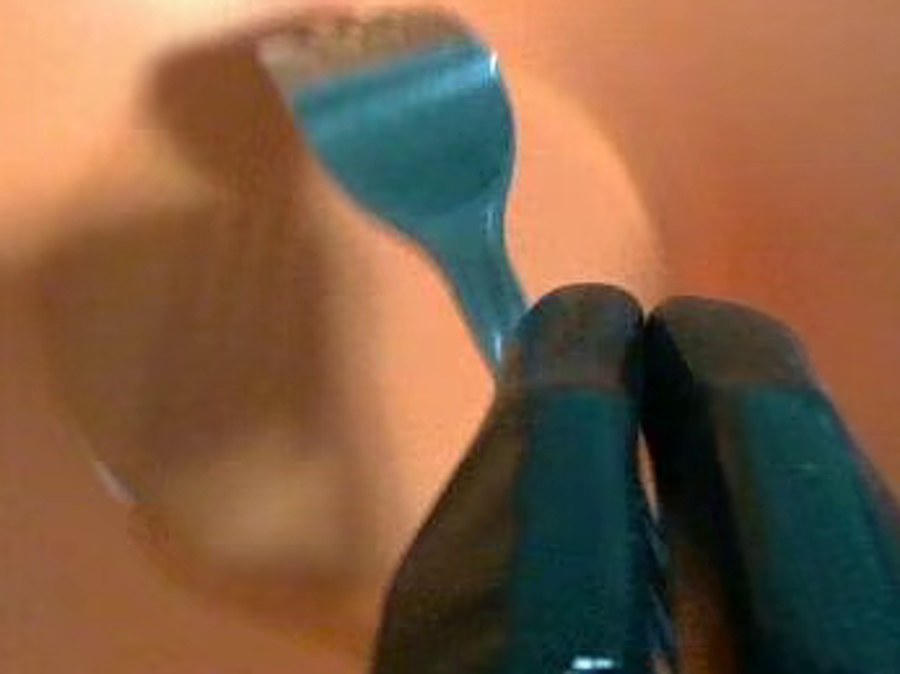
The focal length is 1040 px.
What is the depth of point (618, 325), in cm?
9.6
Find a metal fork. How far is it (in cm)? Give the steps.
Position in the image: (392, 123)
Edges: (369, 213), (509, 94)
Apparent size = sqrt((509 - 369)**2 + (213 - 94)**2) = 184 px
Actual size ~ 2.8 cm
Depth = focal length * actual size / apparent size = 1040 * 2.8 / 184 = 15.8 cm
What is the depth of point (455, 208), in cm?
15.7
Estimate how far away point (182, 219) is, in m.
0.162
